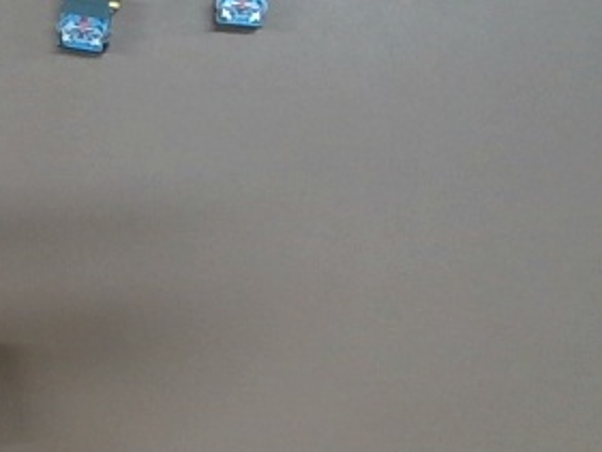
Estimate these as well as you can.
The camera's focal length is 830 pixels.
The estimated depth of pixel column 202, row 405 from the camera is 65.7 cm.
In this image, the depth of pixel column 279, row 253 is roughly 64.3 cm.
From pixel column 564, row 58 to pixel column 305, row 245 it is 23.8 cm.
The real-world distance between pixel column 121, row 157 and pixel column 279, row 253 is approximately 14.2 cm.
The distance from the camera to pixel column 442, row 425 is 68.7 cm.
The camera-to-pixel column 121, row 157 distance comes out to 61.2 cm.
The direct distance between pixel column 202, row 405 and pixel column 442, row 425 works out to 19.0 cm.
